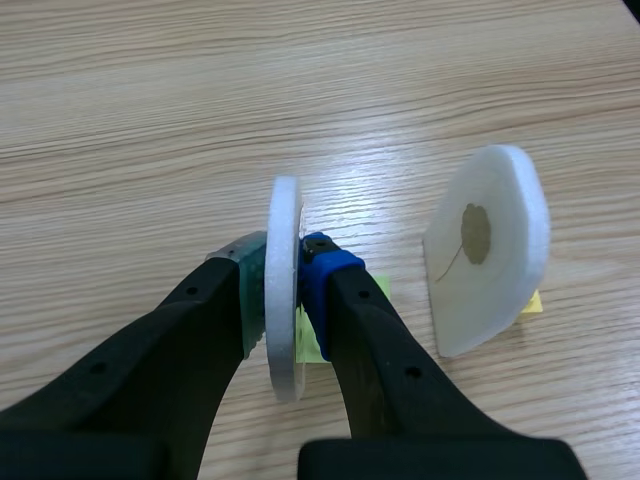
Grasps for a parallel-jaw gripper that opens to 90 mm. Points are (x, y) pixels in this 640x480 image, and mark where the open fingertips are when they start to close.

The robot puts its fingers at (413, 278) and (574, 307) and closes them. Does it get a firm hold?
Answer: Yes

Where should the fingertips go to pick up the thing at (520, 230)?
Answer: [[460, 151], [515, 363]]

